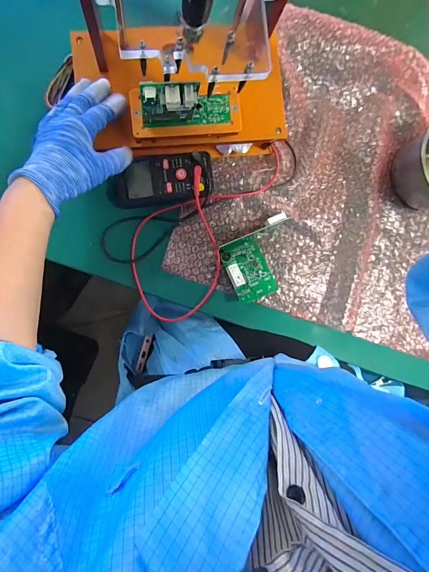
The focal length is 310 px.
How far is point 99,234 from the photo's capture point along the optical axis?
399mm

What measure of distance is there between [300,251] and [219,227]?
0.394 ft

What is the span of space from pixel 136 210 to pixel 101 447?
0.274 metres

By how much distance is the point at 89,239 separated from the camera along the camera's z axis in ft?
1.291

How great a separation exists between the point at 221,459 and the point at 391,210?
435 mm

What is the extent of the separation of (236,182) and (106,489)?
14.32 inches

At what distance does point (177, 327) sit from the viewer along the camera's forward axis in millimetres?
470

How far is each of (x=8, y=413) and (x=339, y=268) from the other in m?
0.418

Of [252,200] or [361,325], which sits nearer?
[252,200]

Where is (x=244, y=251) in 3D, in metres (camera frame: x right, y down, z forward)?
(0.040, -0.049, 0.432)

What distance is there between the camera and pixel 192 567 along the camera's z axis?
0.158m

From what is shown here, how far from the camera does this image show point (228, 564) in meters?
0.159

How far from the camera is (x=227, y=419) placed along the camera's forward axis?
0.215m

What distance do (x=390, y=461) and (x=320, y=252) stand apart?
31.5 centimetres

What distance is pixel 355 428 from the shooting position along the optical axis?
201 mm

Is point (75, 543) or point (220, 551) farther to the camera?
point (75, 543)

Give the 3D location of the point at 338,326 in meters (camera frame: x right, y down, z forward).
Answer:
(0.166, 0.053, 0.447)

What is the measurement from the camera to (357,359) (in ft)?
1.535

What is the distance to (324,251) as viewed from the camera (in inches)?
18.11

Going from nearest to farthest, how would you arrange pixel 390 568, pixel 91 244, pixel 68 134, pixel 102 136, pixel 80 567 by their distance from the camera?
pixel 390 568 → pixel 80 567 → pixel 68 134 → pixel 102 136 → pixel 91 244

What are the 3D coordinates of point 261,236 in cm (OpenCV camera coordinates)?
(6.4, -7.1, 44.5)

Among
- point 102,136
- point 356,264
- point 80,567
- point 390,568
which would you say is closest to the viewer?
point 390,568
